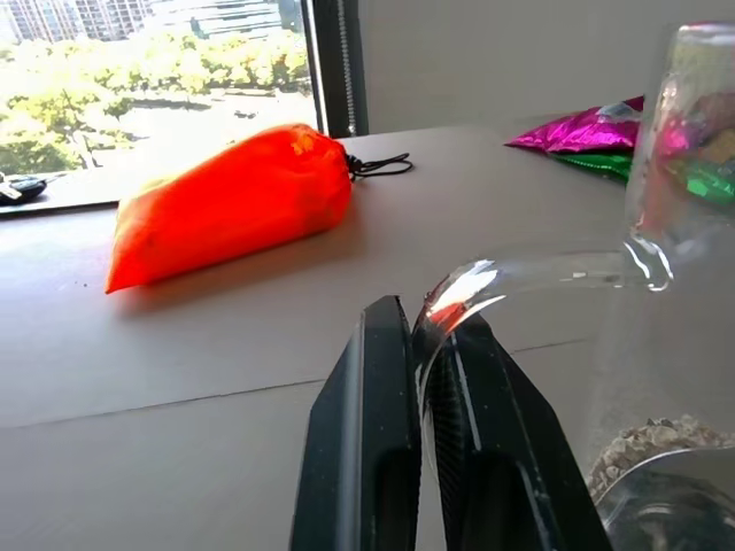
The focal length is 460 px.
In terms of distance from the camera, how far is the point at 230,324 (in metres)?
0.24

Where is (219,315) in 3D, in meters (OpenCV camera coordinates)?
(-0.080, 0.020, 0.247)

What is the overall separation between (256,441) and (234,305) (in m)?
0.10

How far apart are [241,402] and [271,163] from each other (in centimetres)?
15.9

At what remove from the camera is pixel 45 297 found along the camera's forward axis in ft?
0.93

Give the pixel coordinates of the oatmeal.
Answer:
(649, 443)

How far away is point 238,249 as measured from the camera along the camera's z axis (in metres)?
0.28

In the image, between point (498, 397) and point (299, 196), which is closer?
point (498, 397)

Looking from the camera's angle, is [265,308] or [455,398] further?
[265,308]

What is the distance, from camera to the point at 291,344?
0.22 m

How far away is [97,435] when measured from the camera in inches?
7.09

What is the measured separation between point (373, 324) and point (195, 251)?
21.2cm

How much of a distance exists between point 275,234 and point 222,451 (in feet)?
0.48

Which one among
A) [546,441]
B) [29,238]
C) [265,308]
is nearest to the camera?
[546,441]

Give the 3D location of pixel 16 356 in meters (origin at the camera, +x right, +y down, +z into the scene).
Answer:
(-0.182, 0.041, 0.232)

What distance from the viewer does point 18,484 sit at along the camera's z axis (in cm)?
16.3

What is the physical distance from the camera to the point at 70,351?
23.2 cm

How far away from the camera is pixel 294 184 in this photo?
28.4 cm
